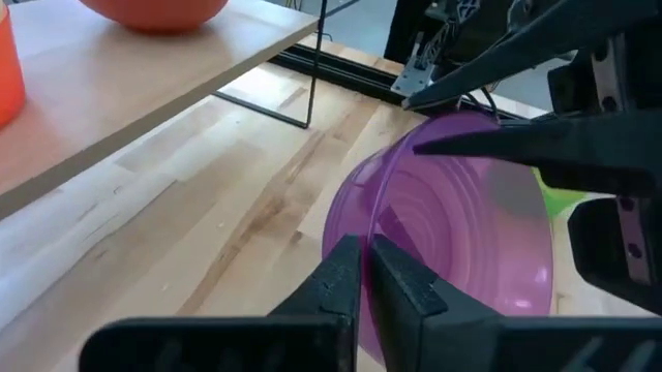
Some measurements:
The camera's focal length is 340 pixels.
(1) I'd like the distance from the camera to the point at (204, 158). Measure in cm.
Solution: 39.4 cm
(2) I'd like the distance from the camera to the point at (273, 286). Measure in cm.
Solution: 29.1 cm
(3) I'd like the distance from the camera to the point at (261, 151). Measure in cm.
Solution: 42.2 cm
